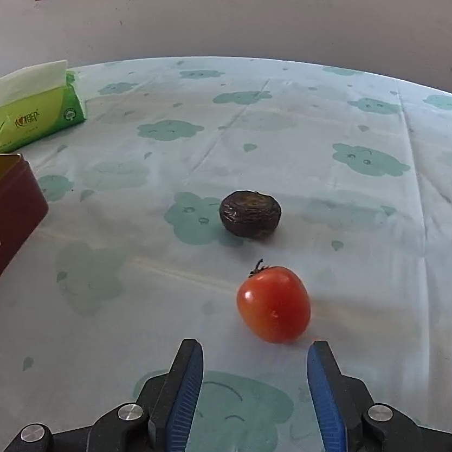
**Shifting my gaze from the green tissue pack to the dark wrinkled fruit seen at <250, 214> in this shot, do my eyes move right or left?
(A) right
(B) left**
A

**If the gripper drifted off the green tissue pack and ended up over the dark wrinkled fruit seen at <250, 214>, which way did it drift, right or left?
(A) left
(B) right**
B

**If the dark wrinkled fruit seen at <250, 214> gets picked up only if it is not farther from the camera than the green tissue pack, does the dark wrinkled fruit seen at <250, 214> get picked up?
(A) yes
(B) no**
A

